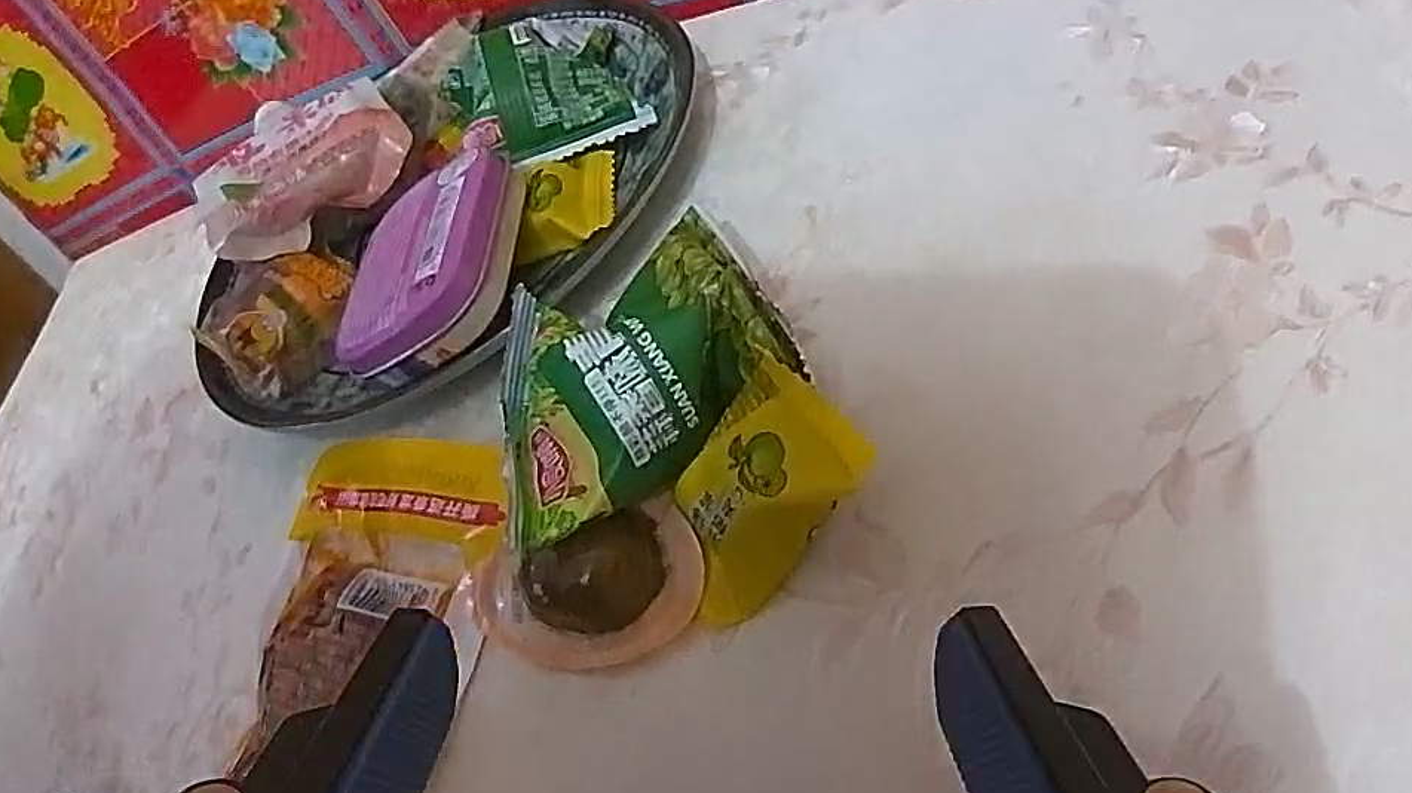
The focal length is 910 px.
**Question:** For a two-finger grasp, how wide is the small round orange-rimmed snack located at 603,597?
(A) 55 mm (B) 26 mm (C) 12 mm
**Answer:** B

